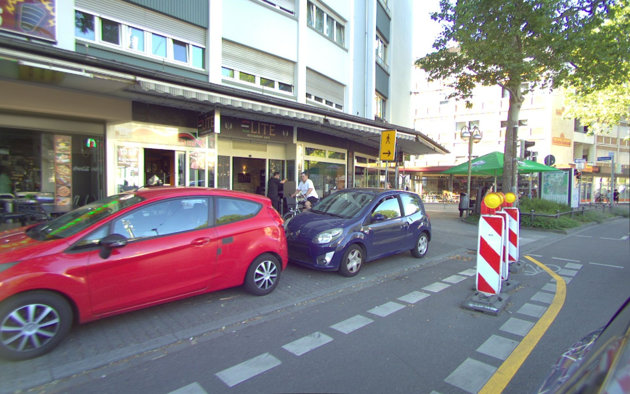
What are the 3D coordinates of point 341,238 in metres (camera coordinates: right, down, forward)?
(0.50, 0.72, 5.42)

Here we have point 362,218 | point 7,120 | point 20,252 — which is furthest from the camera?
point 7,120

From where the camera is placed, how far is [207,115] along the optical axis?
8946mm

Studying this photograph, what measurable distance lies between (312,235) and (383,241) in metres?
1.52

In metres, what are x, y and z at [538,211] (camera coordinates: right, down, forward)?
(8.72, 0.67, 12.44)

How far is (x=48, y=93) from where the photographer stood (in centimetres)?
741

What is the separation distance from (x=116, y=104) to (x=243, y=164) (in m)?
9.68

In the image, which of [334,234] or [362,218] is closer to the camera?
[334,234]

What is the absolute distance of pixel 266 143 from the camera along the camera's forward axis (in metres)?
12.1

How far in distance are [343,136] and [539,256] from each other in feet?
29.5

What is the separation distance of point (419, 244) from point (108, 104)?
26.7 ft

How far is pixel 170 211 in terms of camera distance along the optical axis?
5.02m

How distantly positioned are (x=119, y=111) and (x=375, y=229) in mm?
7034

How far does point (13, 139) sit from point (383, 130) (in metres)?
12.7

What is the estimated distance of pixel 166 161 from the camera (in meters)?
15.3

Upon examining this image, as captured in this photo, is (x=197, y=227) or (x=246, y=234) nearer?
(x=197, y=227)

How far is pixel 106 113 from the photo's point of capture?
26.5 ft

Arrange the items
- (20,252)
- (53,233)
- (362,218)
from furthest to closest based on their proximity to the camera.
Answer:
(362,218)
(53,233)
(20,252)

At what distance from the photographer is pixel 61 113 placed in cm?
751

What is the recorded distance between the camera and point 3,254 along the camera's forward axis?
9.19 ft

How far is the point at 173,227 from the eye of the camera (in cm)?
450

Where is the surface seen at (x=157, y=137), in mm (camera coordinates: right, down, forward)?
(-4237, -1482, 8967)
